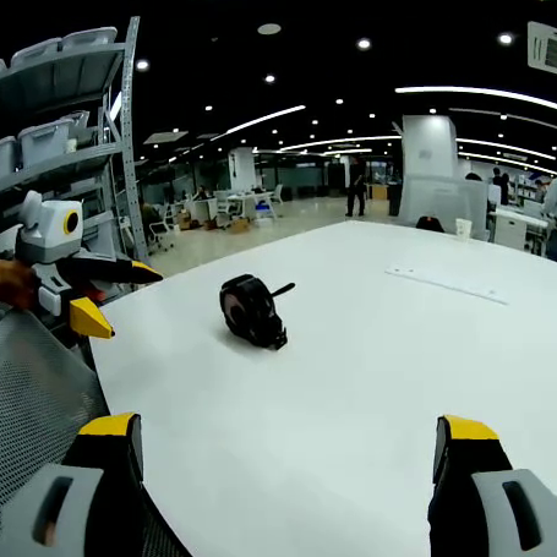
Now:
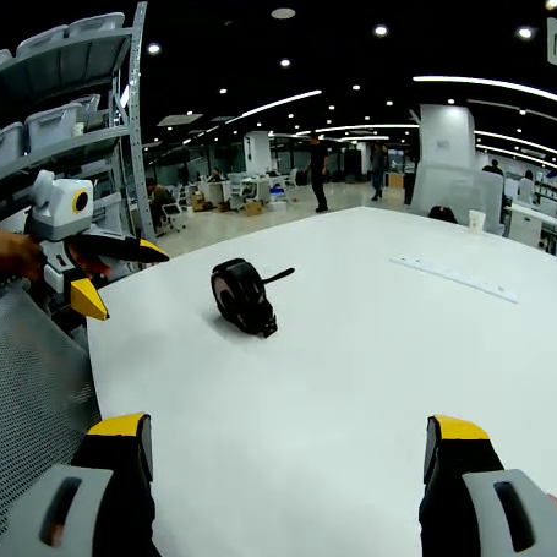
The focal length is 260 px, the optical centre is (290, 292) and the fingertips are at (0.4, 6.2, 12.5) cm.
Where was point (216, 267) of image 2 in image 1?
[225, 283]
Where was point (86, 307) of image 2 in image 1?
[88, 326]
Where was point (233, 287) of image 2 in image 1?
[244, 302]
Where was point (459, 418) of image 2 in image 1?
[469, 418]
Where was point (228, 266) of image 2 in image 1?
[238, 282]
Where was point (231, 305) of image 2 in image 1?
[243, 320]
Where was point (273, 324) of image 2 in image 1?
[284, 336]
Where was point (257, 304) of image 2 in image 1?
[268, 318]
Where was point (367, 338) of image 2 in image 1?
[372, 345]
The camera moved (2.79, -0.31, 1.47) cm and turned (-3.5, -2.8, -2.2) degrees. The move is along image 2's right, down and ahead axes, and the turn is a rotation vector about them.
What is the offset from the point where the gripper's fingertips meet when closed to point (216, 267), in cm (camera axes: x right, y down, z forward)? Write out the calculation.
Match in image 1: (225, 283)
Lens distortion: small
Without the rotation = (225, 283) rotated by (3.5, 2.8, 2.2) degrees = (239, 265)
Shift in x = 239 − 216 = 23 px
Pixels from centre = 239 − 290 = -51 px
Depth = (focal length × move right − pixels from centre × move ahead) / shift = (260 × 2.79 − (-51) × 1.47) / 23 = (725.4 − (-74.97)) / 23 = 800.37 / 23 = 34.8 cm
Right of the camera ≈ -10.3 cm
Down from the camera ≈ -3.5 cm
From the fingertips = (right, down, depth) − fingertips = (-10.3, -3.5, 34.8) − (0.4, 6.2, 12.5) = (-10.7, -9.7, 22.3) cm
Would closing now pinch that exact spot? no
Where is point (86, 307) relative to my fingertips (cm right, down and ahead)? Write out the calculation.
Match in image 1: (88, 326)
Lens distortion: too large to triangulate
Estimated depth ≈ 17.9 cm
Right of the camera ≈ -18.3 cm
Down from the camera ≈ 1.4 cm
From the fingertips = (right, down, depth) − fingertips = (-18.3, 1.4, 17.9) − (0.4, 6.2, 12.5) = (-18.7, -4.8, 5.4) cm
Would closing now pinch that exact spot? no
